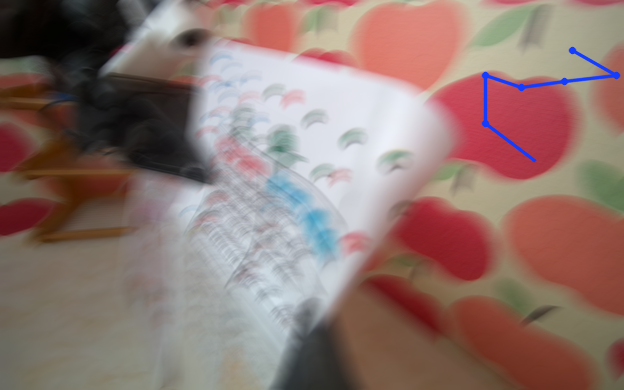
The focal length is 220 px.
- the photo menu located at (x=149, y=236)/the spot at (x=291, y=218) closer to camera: spot at (x=291, y=218)
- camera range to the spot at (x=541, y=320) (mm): 359
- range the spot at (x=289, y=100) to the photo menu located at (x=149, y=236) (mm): 373
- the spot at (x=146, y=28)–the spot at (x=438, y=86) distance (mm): 400
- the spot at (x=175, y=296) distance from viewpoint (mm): 274
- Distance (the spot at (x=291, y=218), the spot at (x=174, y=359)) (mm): 335
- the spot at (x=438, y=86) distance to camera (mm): 371
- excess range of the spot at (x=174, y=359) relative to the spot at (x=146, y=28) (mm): 144
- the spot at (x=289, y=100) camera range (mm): 128
